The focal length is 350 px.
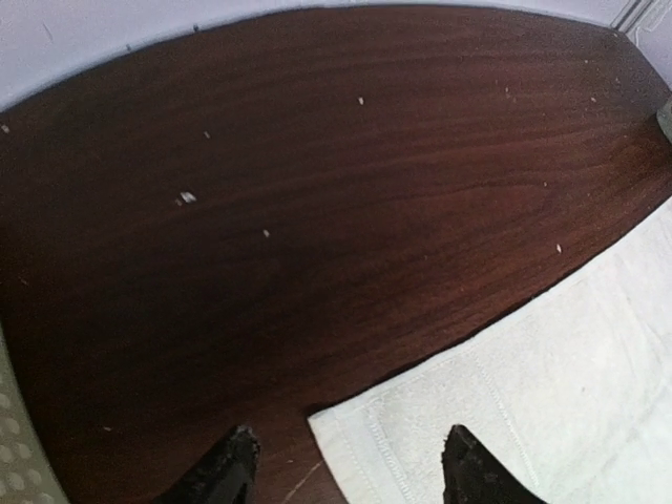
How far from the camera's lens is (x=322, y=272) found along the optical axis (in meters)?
0.19

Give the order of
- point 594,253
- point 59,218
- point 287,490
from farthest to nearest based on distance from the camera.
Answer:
point 594,253, point 59,218, point 287,490

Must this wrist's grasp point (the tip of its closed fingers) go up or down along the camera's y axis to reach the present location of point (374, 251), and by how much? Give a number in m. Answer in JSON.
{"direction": "up", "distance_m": 0.059}

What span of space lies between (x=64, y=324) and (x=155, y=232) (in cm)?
8.1

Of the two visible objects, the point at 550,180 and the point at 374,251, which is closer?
the point at 374,251

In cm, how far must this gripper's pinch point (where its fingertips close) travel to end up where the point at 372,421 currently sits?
8.4

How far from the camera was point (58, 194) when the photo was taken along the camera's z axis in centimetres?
18.5

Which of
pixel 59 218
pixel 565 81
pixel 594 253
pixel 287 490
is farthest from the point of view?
pixel 565 81

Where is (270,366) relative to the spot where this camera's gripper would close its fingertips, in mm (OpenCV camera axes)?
(-39, 1, 81)

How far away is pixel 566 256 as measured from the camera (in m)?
0.22

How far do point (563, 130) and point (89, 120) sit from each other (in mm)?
400

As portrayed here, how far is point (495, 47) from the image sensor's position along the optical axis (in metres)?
0.29

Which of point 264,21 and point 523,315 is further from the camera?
point 264,21

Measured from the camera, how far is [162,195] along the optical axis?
0.20 m

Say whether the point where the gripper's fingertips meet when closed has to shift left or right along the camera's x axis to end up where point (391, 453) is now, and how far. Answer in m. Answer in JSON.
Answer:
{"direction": "right", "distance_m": 0.023}

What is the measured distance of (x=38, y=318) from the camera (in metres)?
0.16

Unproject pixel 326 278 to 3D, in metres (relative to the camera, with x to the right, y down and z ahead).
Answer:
(-0.010, 0.009, 0.193)

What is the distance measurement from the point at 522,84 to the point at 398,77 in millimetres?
131

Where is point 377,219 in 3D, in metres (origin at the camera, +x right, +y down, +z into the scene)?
(0.019, -0.025, 0.209)

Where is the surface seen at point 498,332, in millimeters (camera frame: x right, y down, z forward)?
(91, 41, 195)

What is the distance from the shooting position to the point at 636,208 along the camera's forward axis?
0.26 metres

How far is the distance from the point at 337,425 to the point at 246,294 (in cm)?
8.4

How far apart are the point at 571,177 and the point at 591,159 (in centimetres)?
4.7

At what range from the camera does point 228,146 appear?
0.21 meters

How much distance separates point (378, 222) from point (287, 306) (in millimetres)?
73

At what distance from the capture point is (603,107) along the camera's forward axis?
0.976ft

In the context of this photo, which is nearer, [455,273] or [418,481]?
[418,481]
